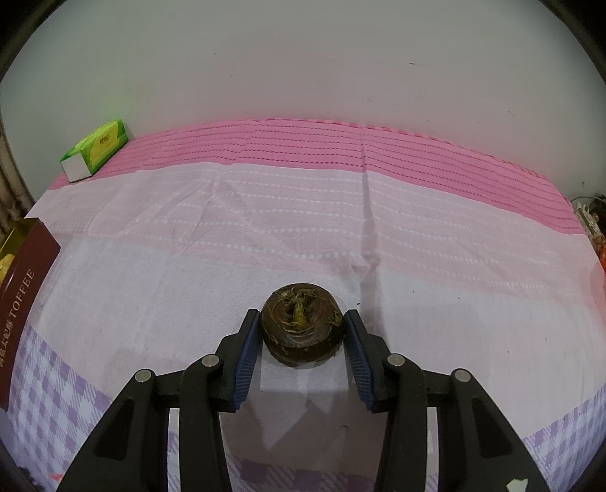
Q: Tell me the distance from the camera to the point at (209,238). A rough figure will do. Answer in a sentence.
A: The range from the camera to the point at (209,238) is 6 inches.
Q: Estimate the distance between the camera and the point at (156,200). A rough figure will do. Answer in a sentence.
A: Relative to the camera, the point at (156,200) sits at a depth of 7 inches.
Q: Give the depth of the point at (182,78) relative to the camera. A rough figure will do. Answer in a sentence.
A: The depth of the point at (182,78) is 10 inches.
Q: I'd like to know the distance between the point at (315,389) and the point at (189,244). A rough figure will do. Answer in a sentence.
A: The real-world distance between the point at (315,389) and the point at (189,244) is approximately 5 inches.
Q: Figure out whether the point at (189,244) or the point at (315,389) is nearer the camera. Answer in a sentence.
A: When the point at (315,389) and the point at (189,244) are compared by distance to the camera, the closer is the point at (315,389).
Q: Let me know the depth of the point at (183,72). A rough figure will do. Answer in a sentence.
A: The distance from the camera to the point at (183,72) is 10 inches.
